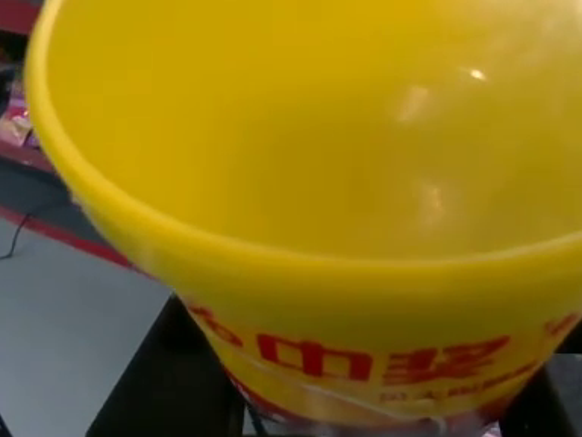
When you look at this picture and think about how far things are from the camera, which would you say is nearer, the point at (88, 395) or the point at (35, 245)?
The point at (88, 395)
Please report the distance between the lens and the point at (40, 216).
Roughly 1.58 m
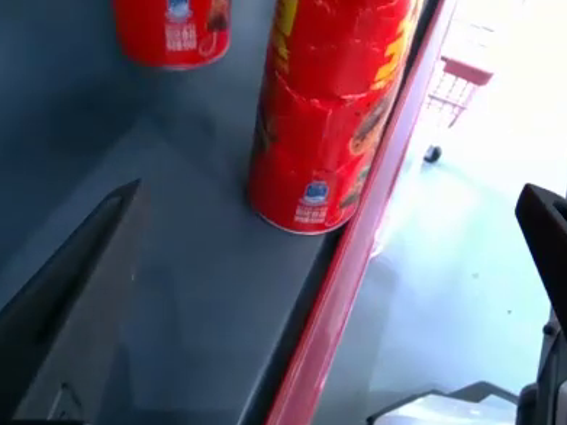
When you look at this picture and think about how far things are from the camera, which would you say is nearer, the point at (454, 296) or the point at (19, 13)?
The point at (19, 13)
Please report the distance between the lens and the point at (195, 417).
Roughly 0.20 m
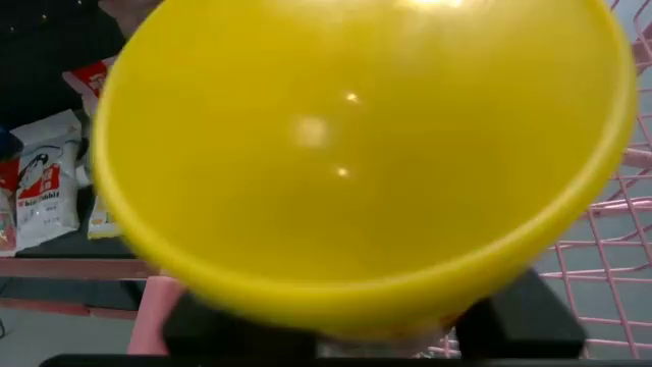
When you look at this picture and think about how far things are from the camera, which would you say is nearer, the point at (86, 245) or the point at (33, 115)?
The point at (86, 245)
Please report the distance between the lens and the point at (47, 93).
Roughly 0.62 m
